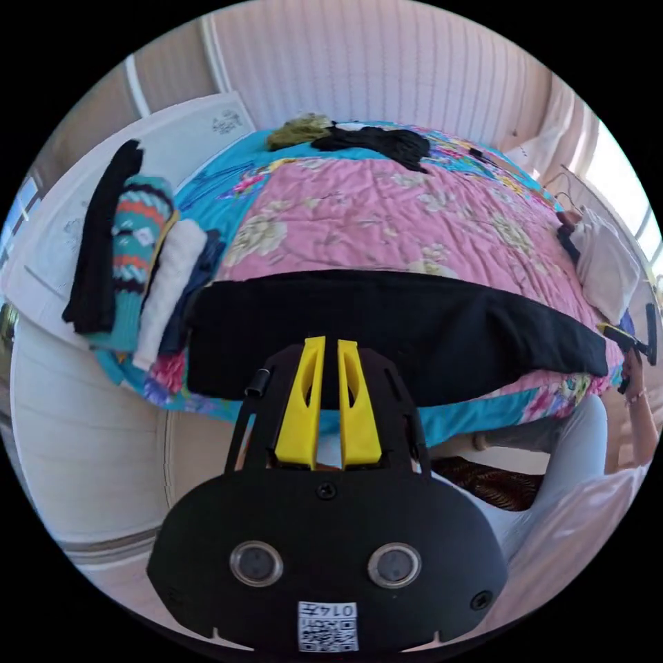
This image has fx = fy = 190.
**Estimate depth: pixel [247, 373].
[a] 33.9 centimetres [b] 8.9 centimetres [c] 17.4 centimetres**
a

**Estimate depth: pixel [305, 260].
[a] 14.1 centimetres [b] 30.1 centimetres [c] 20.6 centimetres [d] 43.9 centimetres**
d

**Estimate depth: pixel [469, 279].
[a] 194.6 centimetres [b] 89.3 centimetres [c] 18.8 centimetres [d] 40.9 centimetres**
d

